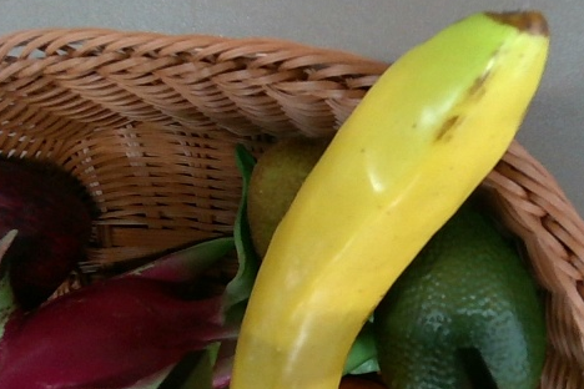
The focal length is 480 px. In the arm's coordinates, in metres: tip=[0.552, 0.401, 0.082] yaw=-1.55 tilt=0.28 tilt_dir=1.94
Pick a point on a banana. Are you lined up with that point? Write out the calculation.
Banana: pixel (374, 223)
Going straight down, the gripper lands at: (333, 363)
Offset right in the picture ≈ 0.020 m
Offset up in the picture ≈ 0.058 m
Picture right, in the arm's axes = (cos(yaw), sin(yaw)) = (cos(-1.55), sin(-1.55)) = (0.021, -1.000)
Picture up, in the arm's axes = (-sin(yaw), cos(yaw)) = (1.000, 0.021)
Move = offset right × picture right + offset up × picture up = 0.020 × (0.021, -1.000) + 0.058 × (1.000, 0.021) = (0.058, -0.019) m
Goal = tip + move = (0.552, 0.401) + (0.058, -0.019) = (0.610, 0.382) m
Length of the move = √(0.058² + (-0.019)²) = 0.061 m
Lined up (within 0.02 m)? 0.061 ≥ 0.02, so no
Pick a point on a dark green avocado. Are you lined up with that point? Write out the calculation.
Dark green avocado: pixel (462, 311)
Going straight down, the gripper lands at: (333, 363)
Offset right in the picture ≈ 0.041 m
Offset up in the picture ≈ 0.018 m
Picture right, in the arm's axes = (cos(yaw), sin(yaw)) = (cos(-1.55), sin(-1.55)) = (0.021, -1.000)
Picture up, in the arm's axes = (-sin(yaw), cos(yaw)) = (1.000, 0.021)
Move = offset right × picture right + offset up × picture up = 0.041 × (0.021, -1.000) + 0.018 × (1.000, 0.021) = (0.019, -0.041) m
Goal = tip + move = (0.552, 0.401) + (0.019, -0.041) = (0.571, 0.360) m
Length of the move = √(0.019² + (-0.041)²) = 0.045 m
Lined up (within 0.02 m)? 0.045 ≥ 0.02, so no
